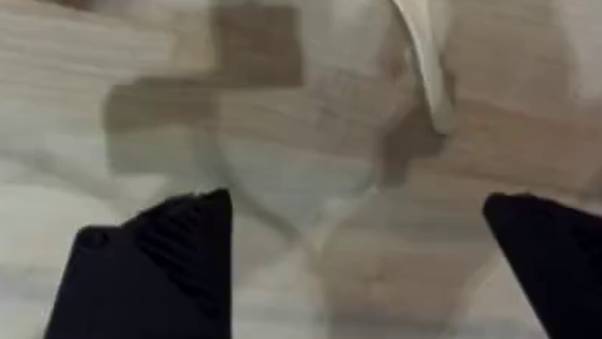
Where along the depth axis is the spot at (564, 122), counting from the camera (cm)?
approx. 35.5 centimetres
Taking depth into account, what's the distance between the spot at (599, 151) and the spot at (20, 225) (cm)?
approx. 34.4 centimetres
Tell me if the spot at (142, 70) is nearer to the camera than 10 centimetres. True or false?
false
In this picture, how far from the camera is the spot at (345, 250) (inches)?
approx. 13.5 inches
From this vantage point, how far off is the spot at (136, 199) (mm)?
approx. 291 millimetres
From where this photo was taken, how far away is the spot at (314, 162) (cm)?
approx. 31.5 centimetres
